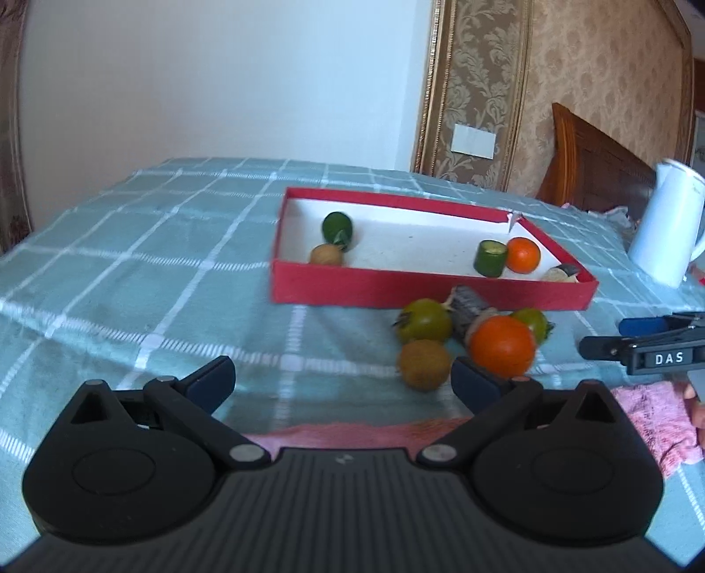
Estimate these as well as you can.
Pixel (347, 125) from pixel (256, 129), distance? In inches, please. 10 in
Could you estimate how far pixel (253, 364) is from the camera? In inches, please. 7 in
Compute the norm of the vector from pixel (253, 364) to pixel (187, 189). In inches, please. 14 in
Please tell me whether pixel (187, 189) or pixel (374, 306) is farther from the camera. pixel (187, 189)
depth of pixel (273, 328)
In inches, please. 8 in
